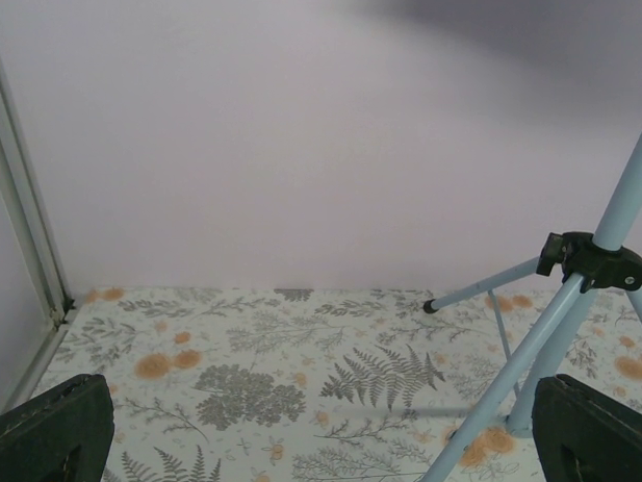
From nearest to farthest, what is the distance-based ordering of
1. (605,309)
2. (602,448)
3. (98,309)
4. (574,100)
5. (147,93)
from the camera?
(602,448)
(147,93)
(574,100)
(98,309)
(605,309)

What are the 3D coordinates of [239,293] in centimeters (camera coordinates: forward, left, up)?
(66.5, 12.0, -7.7)

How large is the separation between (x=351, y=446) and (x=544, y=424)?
41.7cm

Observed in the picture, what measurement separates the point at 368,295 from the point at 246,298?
183 millimetres

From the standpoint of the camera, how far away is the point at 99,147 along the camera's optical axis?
0.543 m

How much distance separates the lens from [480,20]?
490 mm

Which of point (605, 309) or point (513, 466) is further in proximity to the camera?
point (605, 309)

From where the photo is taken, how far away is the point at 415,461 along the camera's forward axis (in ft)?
1.507

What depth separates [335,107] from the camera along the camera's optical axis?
53.5 cm

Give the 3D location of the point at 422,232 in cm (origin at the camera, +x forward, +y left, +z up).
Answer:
(64.3, -14.4, 1.2)

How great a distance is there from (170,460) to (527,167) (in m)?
0.547

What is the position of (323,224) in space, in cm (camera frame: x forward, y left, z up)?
(62.5, -0.2, 2.3)

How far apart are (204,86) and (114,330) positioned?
13.02 inches

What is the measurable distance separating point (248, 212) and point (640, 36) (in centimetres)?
51.1

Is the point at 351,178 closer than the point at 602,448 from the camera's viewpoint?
No

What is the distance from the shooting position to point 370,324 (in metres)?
0.626

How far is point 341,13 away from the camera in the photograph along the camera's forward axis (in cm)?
47.7

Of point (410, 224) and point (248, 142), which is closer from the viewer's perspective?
point (248, 142)

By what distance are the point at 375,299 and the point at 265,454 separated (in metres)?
0.288

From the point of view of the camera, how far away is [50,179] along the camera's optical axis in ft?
1.839

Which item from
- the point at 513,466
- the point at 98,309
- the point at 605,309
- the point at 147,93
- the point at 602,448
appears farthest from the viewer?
the point at 605,309

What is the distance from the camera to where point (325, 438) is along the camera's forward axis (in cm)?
47.4

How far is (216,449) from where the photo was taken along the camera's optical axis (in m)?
0.455
